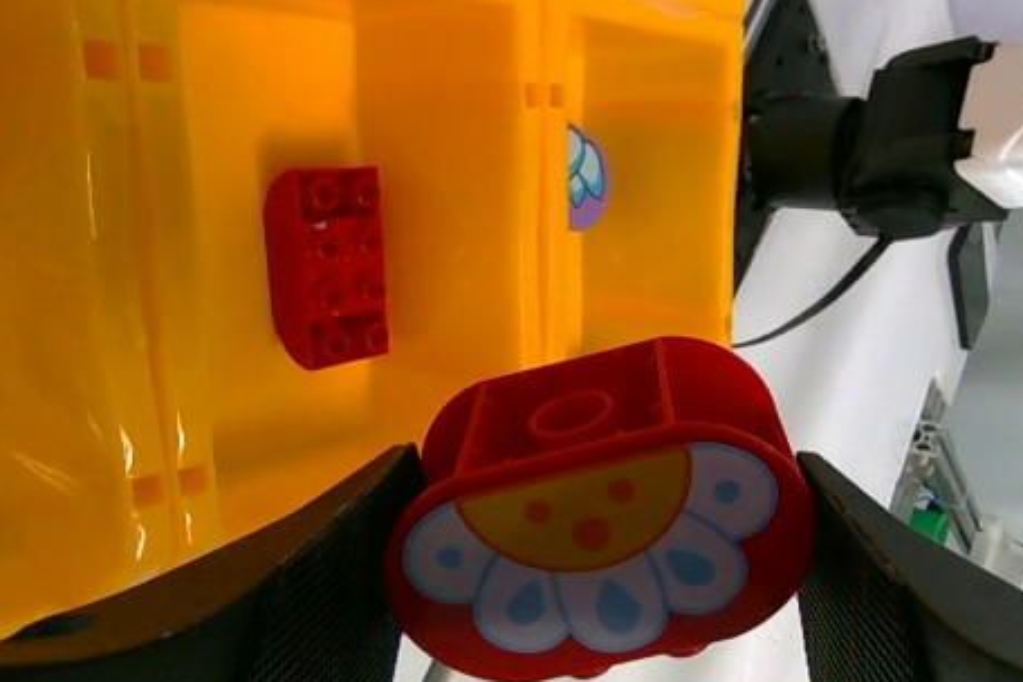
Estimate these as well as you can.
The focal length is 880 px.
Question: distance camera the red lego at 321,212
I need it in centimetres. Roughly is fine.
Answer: About 27 centimetres

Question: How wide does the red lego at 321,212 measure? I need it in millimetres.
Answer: About 34 millimetres

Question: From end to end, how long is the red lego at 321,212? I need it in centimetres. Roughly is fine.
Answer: About 6 centimetres

